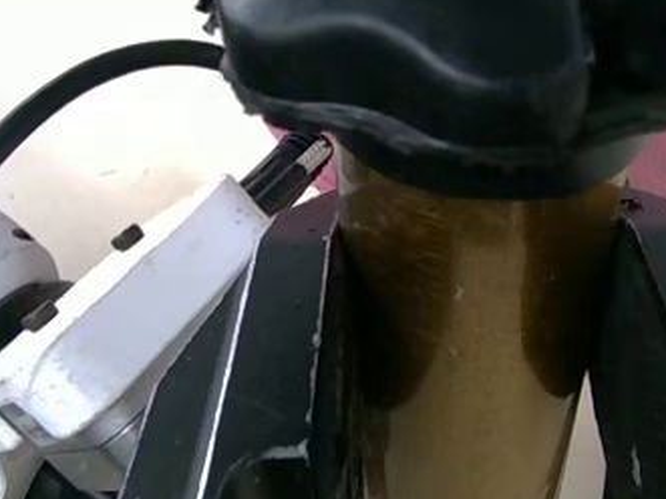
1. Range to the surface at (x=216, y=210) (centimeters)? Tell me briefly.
Looks like 12.5 cm.
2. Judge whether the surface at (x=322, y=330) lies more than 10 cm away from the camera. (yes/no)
No
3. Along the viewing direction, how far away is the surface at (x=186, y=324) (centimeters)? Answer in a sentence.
It's 12.2 cm away.
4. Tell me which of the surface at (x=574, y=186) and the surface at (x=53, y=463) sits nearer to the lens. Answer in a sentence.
The surface at (x=574, y=186) is nearer.
